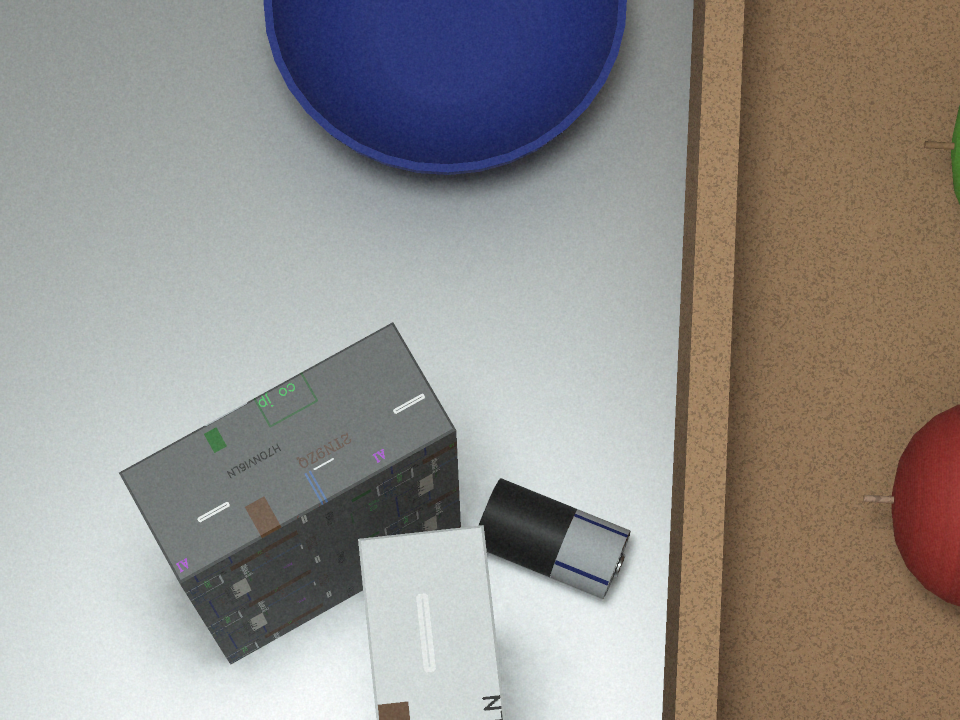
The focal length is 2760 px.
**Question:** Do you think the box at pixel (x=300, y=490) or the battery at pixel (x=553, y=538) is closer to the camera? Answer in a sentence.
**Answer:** Of the box at pixel (x=300, y=490) and the battery at pixel (x=553, y=538), the camera is closer to the box.

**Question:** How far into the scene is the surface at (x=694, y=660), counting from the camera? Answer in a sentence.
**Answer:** The camera is separated from the surface at (x=694, y=660) by 899 mm.

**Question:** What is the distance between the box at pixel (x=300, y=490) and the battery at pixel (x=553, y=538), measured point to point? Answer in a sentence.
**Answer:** The Euclidean distance from the box at pixel (x=300, y=490) to the battery at pixel (x=553, y=538) measures 163 mm.

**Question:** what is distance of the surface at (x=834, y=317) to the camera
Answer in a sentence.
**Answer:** Measured from the camera, the surface at (x=834, y=317) is 1002 mm away.

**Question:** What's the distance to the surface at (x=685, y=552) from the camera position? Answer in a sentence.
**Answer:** From the viewpoint of this photo, the surface at (x=685, y=552) is 908 mm away.

